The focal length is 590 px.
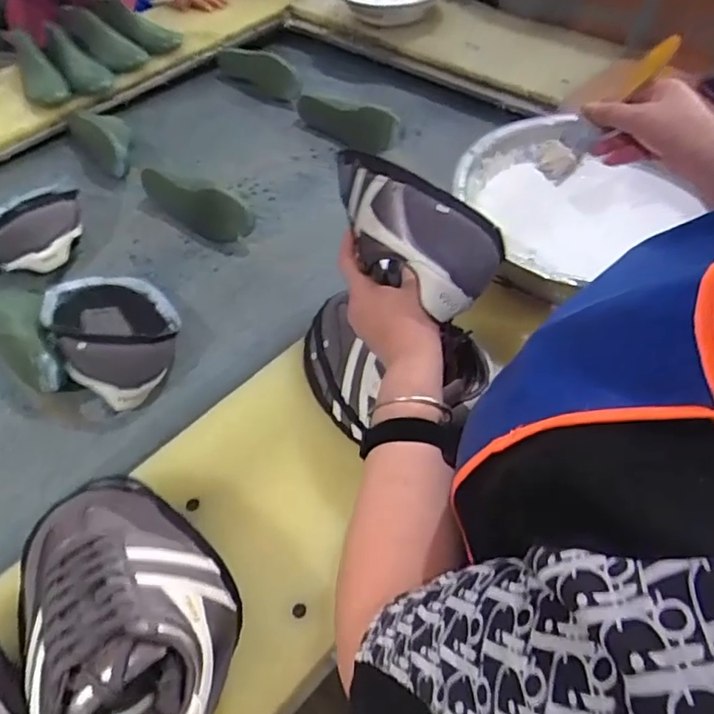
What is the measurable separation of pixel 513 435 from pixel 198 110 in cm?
115.5

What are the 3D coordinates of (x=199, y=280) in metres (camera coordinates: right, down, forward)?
(-0.230, -0.112, 0.860)

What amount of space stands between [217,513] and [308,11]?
1.232 meters

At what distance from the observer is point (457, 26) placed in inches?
47.05

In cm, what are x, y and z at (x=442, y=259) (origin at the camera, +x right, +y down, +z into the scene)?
(7.0, -8.0, 48.0)

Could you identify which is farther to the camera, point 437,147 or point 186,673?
point 437,147

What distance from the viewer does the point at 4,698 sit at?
40.7cm

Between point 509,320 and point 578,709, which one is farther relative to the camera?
point 509,320

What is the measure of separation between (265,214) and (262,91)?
0.463 meters

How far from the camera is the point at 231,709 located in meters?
0.461

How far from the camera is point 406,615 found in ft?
0.932

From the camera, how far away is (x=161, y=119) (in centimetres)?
117.6

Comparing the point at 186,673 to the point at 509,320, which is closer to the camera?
the point at 186,673

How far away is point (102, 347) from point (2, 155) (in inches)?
27.35

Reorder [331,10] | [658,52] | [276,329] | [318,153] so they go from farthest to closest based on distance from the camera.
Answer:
[331,10] → [318,153] → [276,329] → [658,52]

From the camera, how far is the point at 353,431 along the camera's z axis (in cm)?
59.0

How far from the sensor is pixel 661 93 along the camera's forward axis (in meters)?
0.539

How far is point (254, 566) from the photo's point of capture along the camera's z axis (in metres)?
0.532

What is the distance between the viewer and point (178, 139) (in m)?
1.125

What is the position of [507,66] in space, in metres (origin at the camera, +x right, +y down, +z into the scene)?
(0.290, -0.562, 1.136)

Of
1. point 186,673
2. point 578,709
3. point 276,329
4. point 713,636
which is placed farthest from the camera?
point 276,329

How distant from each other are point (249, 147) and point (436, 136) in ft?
1.173

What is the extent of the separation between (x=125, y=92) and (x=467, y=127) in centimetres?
69.5
